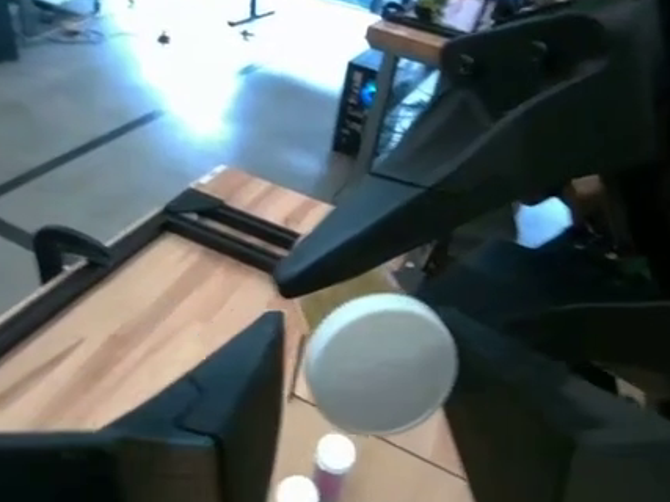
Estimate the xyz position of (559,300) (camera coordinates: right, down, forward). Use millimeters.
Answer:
(56, 12, 131)

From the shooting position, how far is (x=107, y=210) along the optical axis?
203.7cm

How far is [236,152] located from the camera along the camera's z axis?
101.28 inches

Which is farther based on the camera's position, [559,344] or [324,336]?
[559,344]

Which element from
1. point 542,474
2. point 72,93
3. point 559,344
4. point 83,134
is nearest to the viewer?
point 542,474

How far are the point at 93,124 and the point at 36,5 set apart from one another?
1734 millimetres

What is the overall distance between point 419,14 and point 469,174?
2.017m

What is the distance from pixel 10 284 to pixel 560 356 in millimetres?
1908

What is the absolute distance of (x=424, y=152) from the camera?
118 millimetres

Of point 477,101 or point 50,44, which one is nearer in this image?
point 477,101

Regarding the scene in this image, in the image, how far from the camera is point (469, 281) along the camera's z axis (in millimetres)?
148

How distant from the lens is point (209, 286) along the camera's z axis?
60.2 centimetres

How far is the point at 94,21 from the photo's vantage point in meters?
3.841

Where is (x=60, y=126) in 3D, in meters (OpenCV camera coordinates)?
(-1.406, -0.638, 2.513)

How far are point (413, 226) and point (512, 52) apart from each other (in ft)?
0.158

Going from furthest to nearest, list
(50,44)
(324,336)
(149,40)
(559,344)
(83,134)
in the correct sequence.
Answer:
(149,40)
(50,44)
(83,134)
(559,344)
(324,336)

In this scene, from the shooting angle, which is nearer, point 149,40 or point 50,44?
point 50,44

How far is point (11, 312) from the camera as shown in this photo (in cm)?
50.2

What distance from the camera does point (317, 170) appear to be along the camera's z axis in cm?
256.3

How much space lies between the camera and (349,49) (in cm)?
415.9

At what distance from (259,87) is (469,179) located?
3.421 meters

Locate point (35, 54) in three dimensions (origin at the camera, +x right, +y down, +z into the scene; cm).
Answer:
(-195.8, -128.6, 318.4)

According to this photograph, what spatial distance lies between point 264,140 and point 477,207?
107.42 inches
